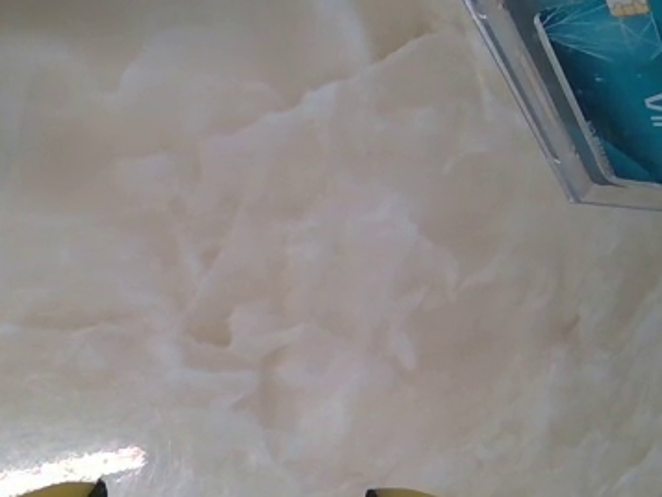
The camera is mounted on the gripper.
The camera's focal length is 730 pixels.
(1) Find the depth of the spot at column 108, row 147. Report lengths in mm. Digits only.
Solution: 134
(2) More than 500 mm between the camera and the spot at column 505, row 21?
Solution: Nope.
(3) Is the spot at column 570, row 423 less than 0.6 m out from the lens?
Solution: Yep.
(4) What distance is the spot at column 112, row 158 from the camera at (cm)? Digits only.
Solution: 13.5
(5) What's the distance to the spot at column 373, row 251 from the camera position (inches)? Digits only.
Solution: 7.5
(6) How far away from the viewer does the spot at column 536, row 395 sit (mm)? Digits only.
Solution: 270
